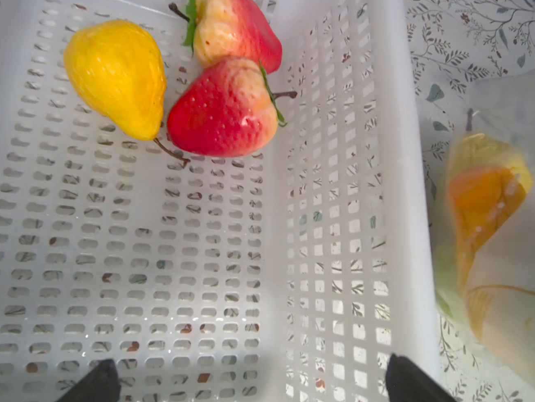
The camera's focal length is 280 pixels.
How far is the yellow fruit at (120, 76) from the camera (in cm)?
15.8
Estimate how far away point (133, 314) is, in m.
0.18
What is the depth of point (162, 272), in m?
0.19
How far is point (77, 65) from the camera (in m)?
0.15
